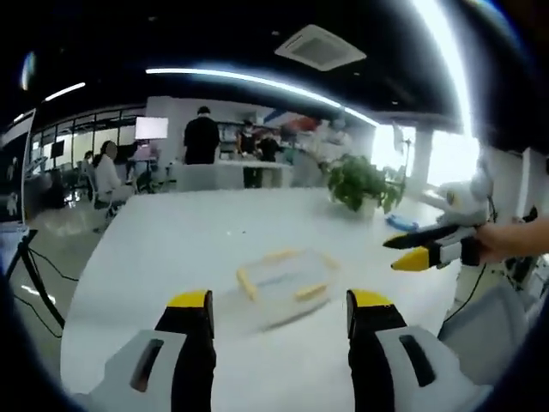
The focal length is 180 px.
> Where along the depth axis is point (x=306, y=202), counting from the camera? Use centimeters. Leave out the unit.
101.5
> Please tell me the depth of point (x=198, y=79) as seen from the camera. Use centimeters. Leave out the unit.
269.7
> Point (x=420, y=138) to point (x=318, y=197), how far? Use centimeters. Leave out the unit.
424.2
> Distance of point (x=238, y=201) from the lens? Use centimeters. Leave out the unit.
92.2
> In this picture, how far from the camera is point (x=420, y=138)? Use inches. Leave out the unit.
129.9
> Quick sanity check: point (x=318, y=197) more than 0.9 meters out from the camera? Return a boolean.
true
